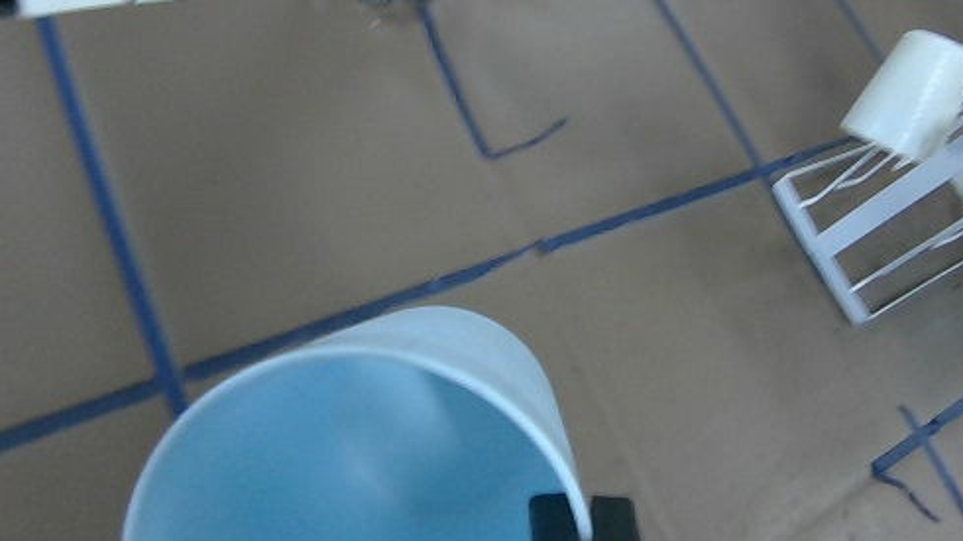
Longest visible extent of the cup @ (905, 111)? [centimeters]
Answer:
8.5 centimeters or so.
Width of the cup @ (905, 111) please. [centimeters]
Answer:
Something like 6.0 centimeters.
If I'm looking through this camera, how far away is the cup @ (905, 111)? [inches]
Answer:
About 23.9 inches from the camera.
